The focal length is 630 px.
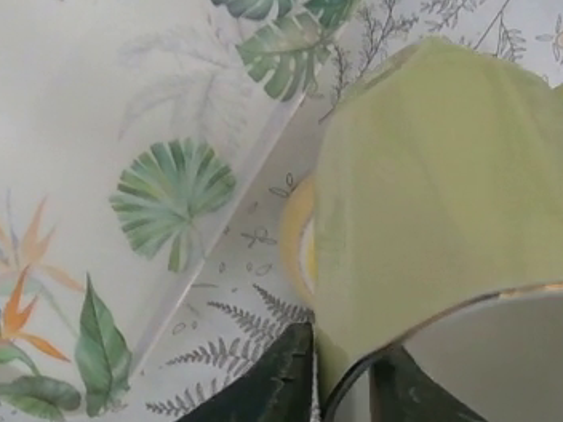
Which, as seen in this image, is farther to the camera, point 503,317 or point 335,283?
point 503,317

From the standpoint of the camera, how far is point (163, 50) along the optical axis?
0.346 metres

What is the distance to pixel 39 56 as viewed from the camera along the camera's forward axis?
0.350 metres

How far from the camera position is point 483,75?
147mm

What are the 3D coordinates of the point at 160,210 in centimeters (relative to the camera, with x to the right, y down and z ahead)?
(-6.6, 0.0, 35.5)

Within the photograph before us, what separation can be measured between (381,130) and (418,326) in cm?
5.6

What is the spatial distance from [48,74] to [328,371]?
0.933 feet

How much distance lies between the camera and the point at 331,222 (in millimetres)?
142

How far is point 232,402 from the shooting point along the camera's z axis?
0.093 metres

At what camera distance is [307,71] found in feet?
1.135

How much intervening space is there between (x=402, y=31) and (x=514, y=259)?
0.265 metres

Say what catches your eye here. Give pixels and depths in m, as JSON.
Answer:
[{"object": "green mug", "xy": [472, 202], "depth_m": 0.116}]

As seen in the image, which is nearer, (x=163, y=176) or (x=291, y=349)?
(x=291, y=349)

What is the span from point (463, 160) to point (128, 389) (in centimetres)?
29.4

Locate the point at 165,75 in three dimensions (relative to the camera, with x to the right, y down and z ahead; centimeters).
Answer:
(-6.1, -7.2, 34.7)

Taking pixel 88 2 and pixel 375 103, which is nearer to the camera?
pixel 375 103

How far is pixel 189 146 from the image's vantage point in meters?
0.350

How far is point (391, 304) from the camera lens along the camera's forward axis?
0.365 ft
